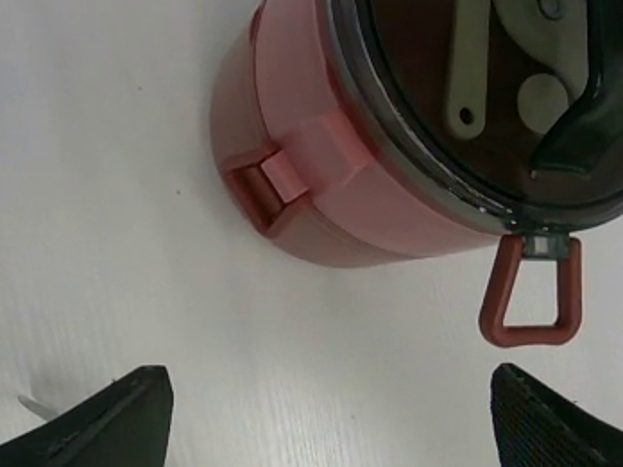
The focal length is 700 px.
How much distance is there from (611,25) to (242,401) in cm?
24.6

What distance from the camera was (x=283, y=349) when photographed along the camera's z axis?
1.203ft

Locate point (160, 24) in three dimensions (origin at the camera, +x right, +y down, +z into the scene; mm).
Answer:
(-77, -106, 367)

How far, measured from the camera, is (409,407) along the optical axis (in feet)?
1.28

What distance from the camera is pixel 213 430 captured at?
34.7cm

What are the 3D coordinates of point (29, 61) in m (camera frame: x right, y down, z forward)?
(-0.134, -0.081, 0.340)

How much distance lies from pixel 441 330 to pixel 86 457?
0.32m

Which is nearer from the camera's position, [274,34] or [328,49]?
[328,49]

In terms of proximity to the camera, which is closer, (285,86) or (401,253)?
(285,86)

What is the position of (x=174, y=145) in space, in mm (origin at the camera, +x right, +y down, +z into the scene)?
(-69, -44, 361)

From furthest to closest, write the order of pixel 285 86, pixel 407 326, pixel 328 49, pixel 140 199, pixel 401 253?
pixel 407 326, pixel 140 199, pixel 401 253, pixel 285 86, pixel 328 49

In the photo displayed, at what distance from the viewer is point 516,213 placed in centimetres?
21.5

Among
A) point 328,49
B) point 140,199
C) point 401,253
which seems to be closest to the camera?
point 328,49

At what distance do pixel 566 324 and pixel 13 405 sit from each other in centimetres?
24.2

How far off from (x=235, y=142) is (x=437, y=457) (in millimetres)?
213

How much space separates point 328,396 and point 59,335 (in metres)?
0.14

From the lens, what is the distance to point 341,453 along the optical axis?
1.215ft

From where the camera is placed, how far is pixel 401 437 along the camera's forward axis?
385 millimetres

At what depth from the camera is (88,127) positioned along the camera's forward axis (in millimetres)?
346

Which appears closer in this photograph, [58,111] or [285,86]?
[285,86]

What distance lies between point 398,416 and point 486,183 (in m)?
0.21

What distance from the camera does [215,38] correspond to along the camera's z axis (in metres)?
0.38

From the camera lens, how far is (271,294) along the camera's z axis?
36.8cm
